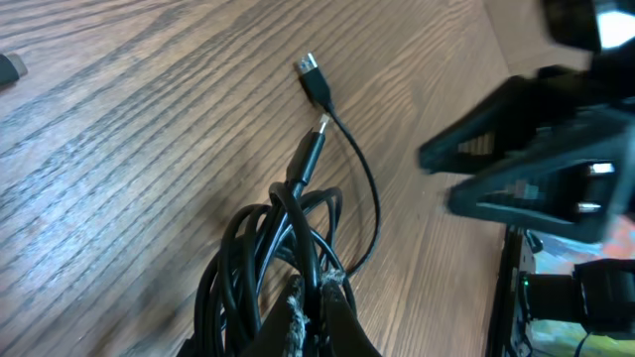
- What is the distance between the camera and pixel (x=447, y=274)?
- 38 cm
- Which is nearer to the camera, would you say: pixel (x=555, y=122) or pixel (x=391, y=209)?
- pixel (x=555, y=122)
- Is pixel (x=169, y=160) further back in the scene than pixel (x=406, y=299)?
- no
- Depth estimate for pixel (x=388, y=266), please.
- 30 cm
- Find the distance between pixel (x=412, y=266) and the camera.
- 33 cm
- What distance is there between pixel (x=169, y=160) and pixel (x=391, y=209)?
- 21 cm
